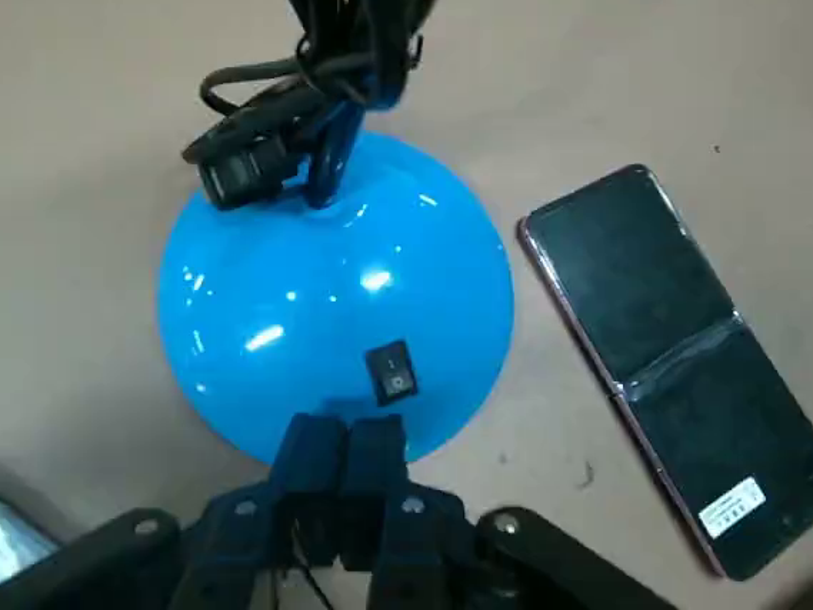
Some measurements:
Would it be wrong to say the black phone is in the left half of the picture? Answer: Yes.
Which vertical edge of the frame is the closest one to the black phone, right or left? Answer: Right.
